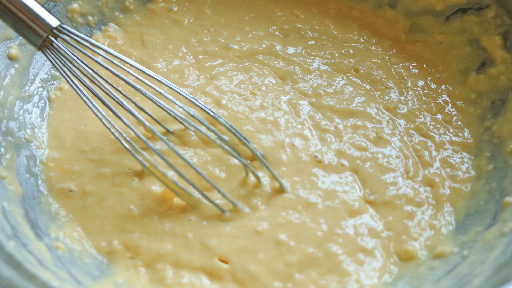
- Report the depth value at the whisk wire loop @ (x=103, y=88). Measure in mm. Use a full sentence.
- The whisk wire loop @ (x=103, y=88) sits 263 millimetres from the camera.
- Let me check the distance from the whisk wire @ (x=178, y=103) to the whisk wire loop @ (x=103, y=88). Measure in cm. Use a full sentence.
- The distance separating the whisk wire @ (x=178, y=103) and the whisk wire loop @ (x=103, y=88) is roughly 3.2 centimetres.
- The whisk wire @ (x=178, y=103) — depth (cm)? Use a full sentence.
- From the lens, the whisk wire @ (x=178, y=103) is about 26.0 centimetres away.
